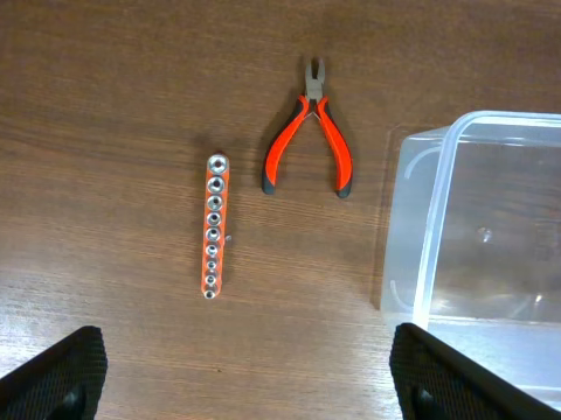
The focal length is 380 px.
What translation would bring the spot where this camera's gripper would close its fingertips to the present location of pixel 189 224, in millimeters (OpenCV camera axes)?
(-69, -21, 224)

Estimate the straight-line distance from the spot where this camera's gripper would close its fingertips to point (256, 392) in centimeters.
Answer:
28.8

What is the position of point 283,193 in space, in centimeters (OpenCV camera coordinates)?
(0.2, -1.4, 32.2)

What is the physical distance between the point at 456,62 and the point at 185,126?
0.227 meters

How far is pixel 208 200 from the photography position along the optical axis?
11.76 inches

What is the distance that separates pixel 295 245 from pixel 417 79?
0.170 metres

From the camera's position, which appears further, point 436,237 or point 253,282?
point 253,282

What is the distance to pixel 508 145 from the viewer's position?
1.092 feet

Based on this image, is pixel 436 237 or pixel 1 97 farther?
pixel 1 97

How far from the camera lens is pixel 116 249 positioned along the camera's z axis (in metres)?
0.316

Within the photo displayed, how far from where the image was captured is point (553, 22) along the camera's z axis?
32.0 cm

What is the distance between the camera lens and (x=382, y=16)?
0.307 metres

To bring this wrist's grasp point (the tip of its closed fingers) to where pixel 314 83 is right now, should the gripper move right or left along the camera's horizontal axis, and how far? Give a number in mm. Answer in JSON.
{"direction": "right", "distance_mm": 35}

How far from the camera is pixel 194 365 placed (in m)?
0.339

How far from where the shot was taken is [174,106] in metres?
0.303

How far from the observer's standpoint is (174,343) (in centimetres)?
33.4

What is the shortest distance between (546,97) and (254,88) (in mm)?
242

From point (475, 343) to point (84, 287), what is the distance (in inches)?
14.01

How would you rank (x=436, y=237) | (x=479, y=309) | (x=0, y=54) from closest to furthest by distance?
(x=436, y=237) → (x=0, y=54) → (x=479, y=309)

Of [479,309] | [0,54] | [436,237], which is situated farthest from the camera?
[479,309]

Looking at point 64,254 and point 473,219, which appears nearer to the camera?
point 64,254

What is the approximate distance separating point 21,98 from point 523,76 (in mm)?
410

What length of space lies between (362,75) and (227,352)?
0.874ft

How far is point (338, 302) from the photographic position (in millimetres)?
342

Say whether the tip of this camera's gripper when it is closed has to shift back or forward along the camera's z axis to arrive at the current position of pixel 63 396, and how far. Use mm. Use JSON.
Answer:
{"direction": "back", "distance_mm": 22}

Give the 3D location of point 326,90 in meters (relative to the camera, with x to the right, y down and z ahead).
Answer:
(0.037, -0.097, 0.312)

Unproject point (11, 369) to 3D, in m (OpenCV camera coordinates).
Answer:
(-0.245, 0.146, 0.324)
